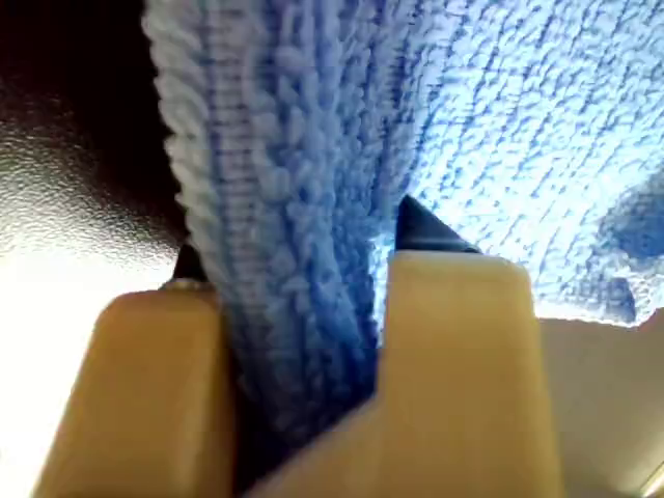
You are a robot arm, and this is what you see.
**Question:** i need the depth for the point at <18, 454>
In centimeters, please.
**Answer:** approx. 18.6 centimeters

